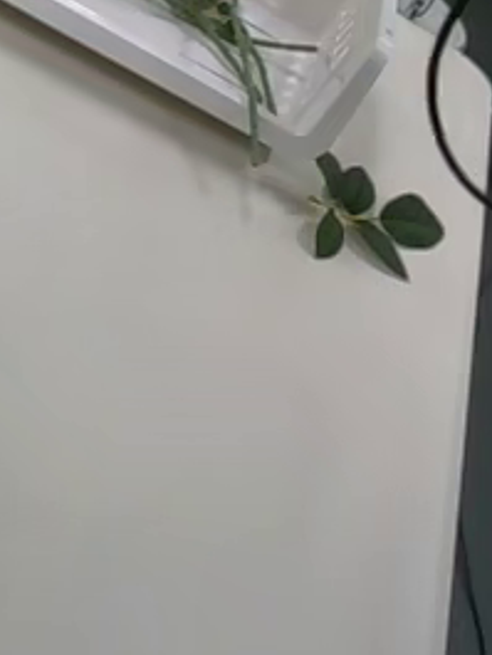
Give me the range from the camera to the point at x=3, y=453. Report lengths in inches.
Somewhere near 18.7 in.
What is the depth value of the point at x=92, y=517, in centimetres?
Roughly 47.9 cm from the viewpoint.
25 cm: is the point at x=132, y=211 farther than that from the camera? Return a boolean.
true
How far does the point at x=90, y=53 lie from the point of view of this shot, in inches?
About 28.0 in.
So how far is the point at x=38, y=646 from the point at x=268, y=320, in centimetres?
26.0 cm or so.
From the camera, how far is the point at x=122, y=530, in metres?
Its depth is about 0.482 m.
